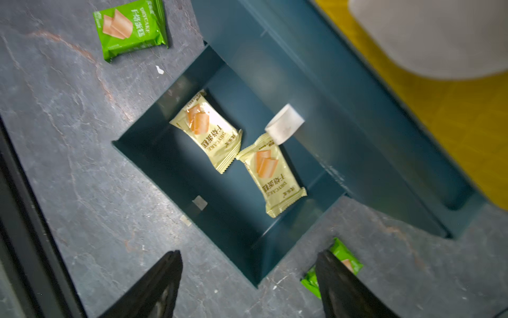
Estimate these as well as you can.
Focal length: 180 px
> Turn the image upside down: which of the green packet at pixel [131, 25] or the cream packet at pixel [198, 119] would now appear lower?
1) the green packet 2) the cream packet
1)
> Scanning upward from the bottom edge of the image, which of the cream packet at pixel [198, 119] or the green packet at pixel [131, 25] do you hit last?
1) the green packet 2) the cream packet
1)
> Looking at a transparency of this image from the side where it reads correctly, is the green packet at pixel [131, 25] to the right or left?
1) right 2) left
2)
